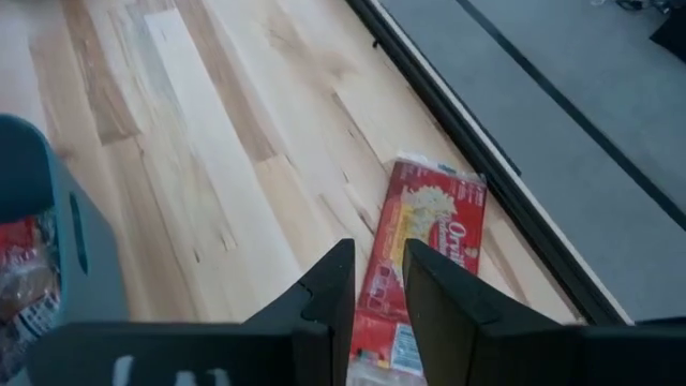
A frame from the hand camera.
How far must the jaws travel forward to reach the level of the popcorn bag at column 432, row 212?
Still 23.5 cm.
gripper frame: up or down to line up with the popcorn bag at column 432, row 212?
Move the gripper down.
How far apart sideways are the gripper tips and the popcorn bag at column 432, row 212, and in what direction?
Should be 7.7 cm to the right.
